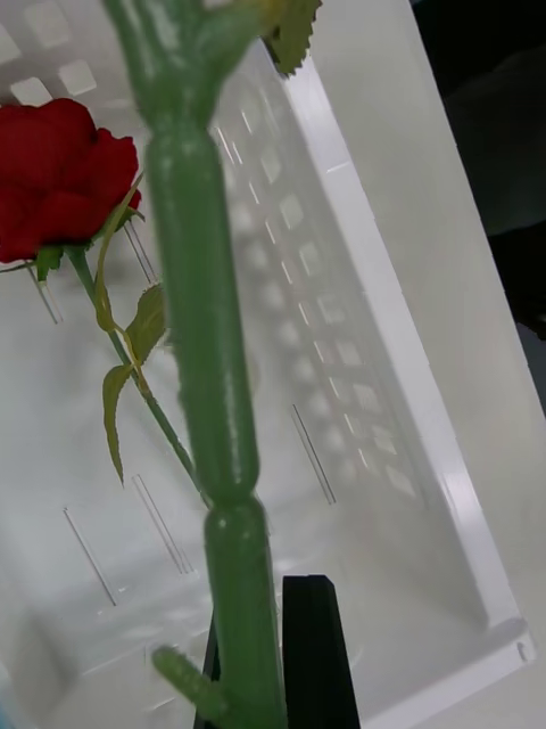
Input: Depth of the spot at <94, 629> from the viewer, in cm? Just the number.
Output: 28.6
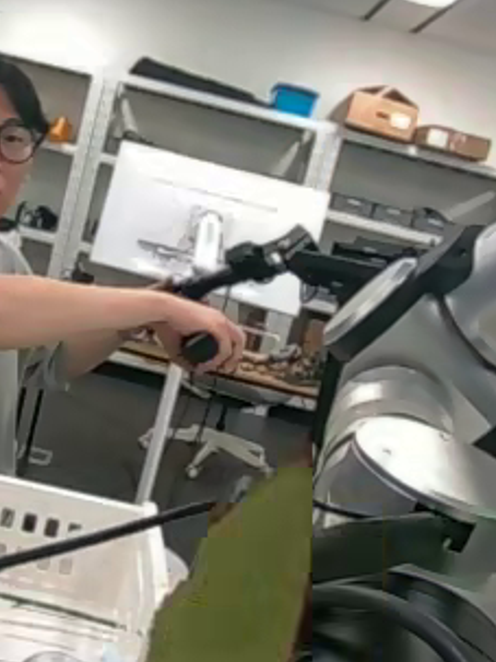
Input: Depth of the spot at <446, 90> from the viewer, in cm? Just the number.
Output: 590.6
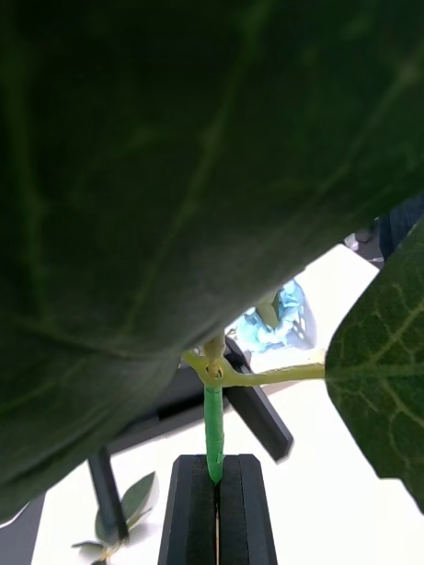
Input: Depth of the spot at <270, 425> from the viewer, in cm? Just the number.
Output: 22.2
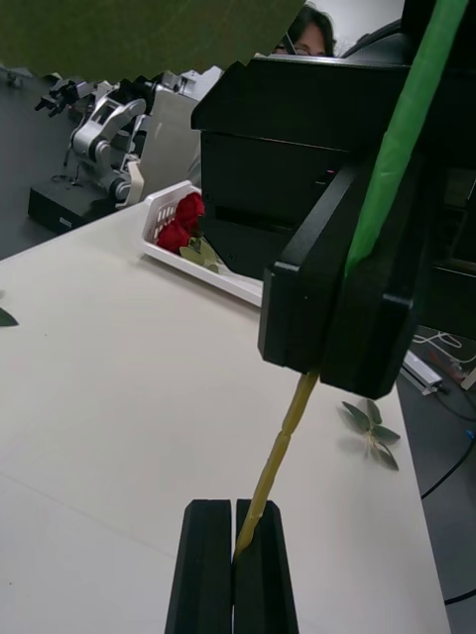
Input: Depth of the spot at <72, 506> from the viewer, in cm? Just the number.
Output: 35.8
